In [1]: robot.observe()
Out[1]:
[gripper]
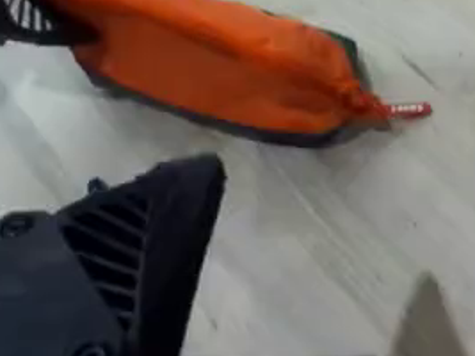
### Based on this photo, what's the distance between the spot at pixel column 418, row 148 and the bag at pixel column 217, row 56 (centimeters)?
13.9 cm.

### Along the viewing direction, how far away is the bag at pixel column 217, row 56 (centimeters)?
40.2 cm.

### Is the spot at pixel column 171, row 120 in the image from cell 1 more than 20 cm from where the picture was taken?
Yes.

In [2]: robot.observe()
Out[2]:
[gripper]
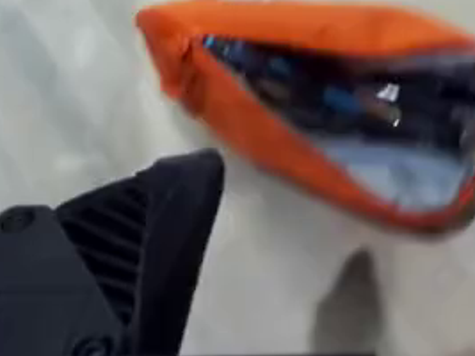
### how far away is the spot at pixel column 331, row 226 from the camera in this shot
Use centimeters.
40.8 cm.

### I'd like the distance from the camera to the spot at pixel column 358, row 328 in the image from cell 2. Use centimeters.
39.1 cm.

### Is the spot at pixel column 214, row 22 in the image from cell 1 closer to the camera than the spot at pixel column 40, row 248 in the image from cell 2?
No.

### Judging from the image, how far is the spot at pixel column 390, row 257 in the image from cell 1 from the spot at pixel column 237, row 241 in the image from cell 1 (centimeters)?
10.5 cm.

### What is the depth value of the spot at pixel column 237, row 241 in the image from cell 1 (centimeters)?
44.7 cm.

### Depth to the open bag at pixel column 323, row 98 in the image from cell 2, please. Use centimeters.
38.1 cm.

